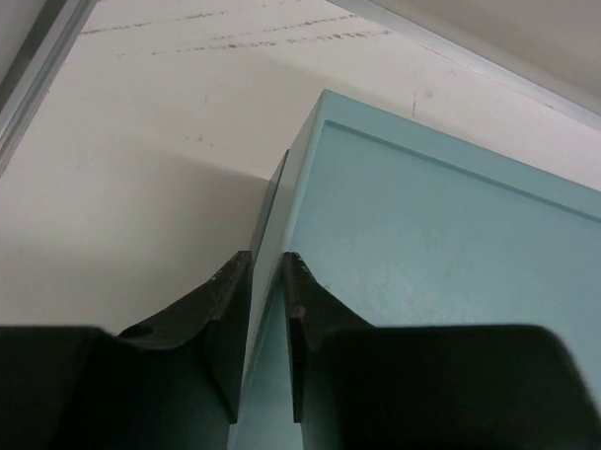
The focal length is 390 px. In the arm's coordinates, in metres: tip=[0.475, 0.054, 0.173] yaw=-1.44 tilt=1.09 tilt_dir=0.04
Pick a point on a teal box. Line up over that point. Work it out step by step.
Teal box: at (443, 262)
Spot straight below the gripper: (269, 262)
Gap right in the picture ≈ 0.081 m
Gap up in the picture ≈ 0.000 m
Picture right, in the arm's axes = (cos(yaw), sin(yaw)) = (cos(-1.44), sin(-1.44)) = (0.130, -0.991)
Picture up, in the arm's axes = (-sin(yaw), cos(yaw)) = (0.991, 0.130)
Move = gap right × picture right + gap up × picture up = 0.081 × (0.130, -0.991) + 0.000 × (0.991, 0.130) = (0.011, -0.080) m
Goal = tip + move = (0.475, 0.054) + (0.011, -0.080) = (0.486, -0.026) m
Distance to move = √(0.011² + (-0.080)²) = 0.081 m
Lined up to begin with (within 0.02 m)? 0.081 ≥ 0.02, so no
